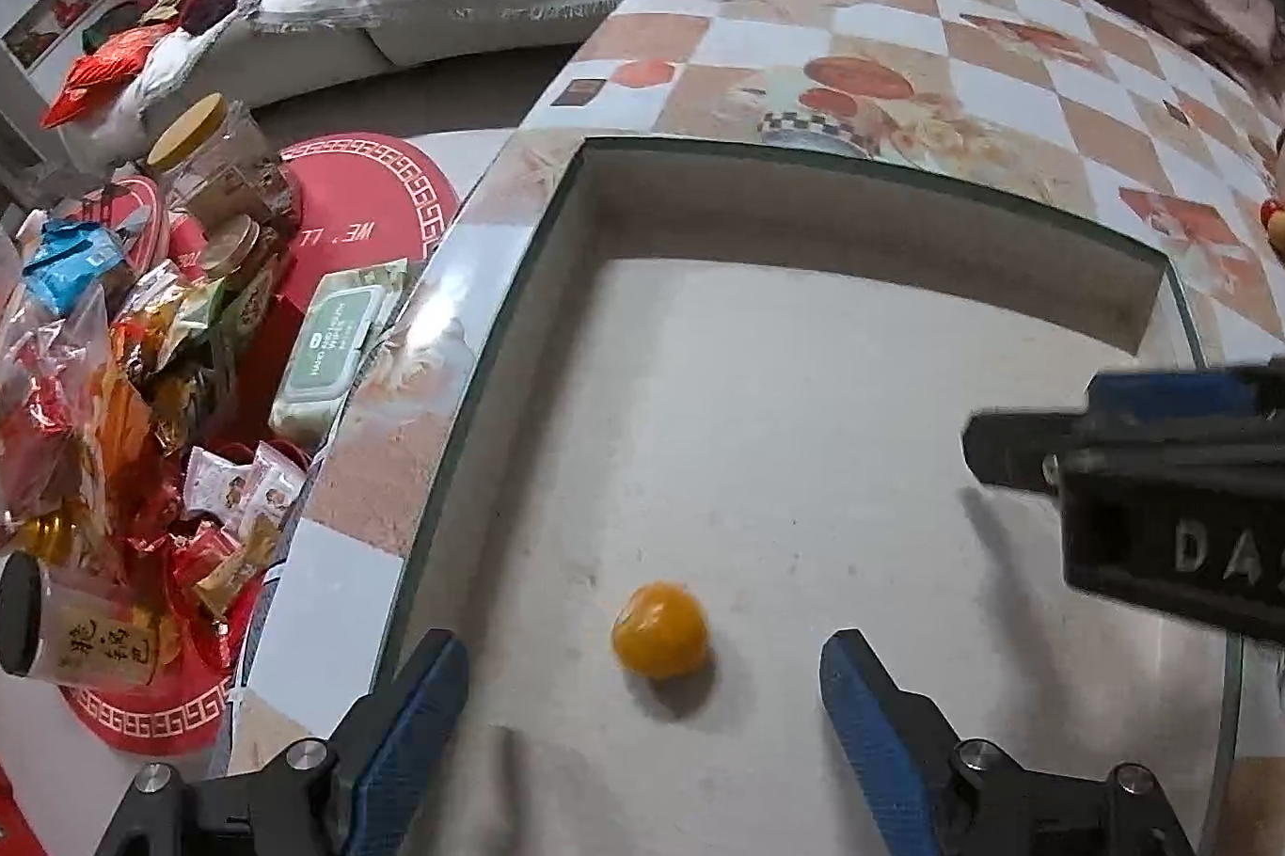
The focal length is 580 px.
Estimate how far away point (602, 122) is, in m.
0.218
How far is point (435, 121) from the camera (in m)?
1.094
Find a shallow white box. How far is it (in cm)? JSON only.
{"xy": [874, 216], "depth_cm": 16.4}
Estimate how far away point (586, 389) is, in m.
0.169
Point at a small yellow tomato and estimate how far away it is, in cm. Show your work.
Pixel: (660, 629)
Edge pixels: (649, 583), (669, 680)
Apparent size = √((669 - 649)² + (680 - 583)²) = 99 px
Actual size ≈ 2.3 cm
Distance from the camera = focal length × actual size / apparent size = 580 × 2.3 / 99 = 13.5 cm
